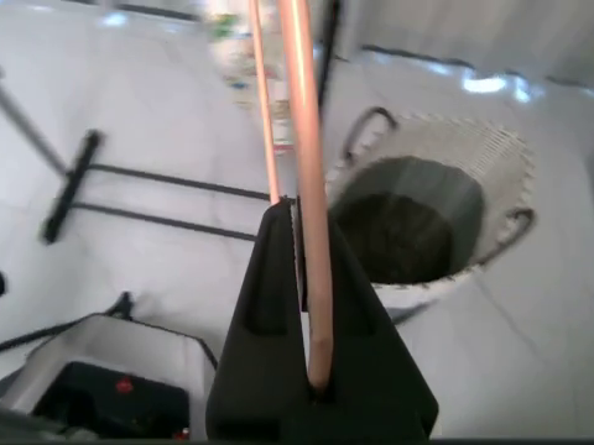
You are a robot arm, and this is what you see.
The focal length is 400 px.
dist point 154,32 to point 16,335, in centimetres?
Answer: 116.0 cm
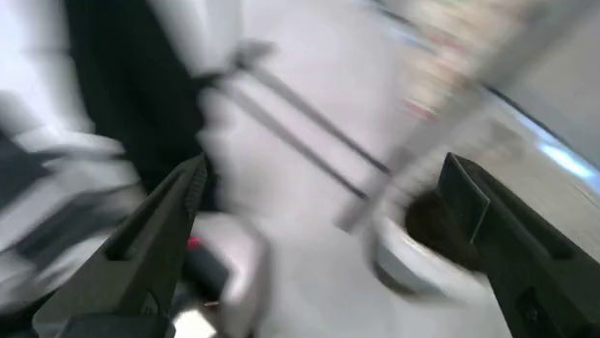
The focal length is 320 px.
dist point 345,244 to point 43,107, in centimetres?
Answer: 111.8 cm
